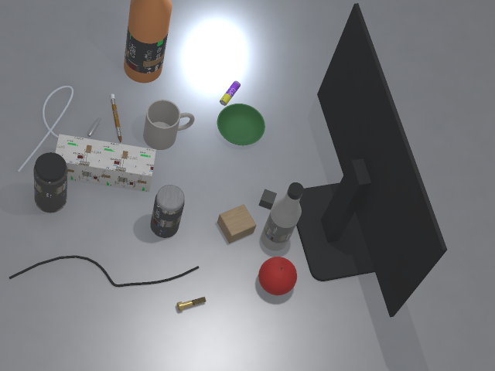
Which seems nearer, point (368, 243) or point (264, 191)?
point (368, 243)

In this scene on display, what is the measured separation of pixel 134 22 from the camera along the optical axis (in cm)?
221.1

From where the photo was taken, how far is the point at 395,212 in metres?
1.950

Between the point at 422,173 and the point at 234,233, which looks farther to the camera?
the point at 422,173

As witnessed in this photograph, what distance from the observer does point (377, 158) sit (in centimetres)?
199.5

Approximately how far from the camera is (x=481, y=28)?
8.628 feet

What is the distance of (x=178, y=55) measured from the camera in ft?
8.017

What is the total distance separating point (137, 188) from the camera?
225.9cm

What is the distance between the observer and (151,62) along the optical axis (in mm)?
2326

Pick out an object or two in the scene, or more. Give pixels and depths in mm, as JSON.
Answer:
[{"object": "battery", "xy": [230, 93], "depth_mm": 2396}, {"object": "jar", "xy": [50, 182], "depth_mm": 2088}]

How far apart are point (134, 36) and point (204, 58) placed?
245 mm

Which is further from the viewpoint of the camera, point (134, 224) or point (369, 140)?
point (134, 224)

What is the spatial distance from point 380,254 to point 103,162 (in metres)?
0.609

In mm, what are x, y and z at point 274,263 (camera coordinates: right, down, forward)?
(55, 160, 2158)

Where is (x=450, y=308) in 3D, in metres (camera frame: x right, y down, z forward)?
(0.435, 0.264, 2.254)

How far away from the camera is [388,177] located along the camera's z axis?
6.421ft

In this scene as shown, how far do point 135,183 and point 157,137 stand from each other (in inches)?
4.50

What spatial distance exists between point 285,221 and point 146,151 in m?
0.341
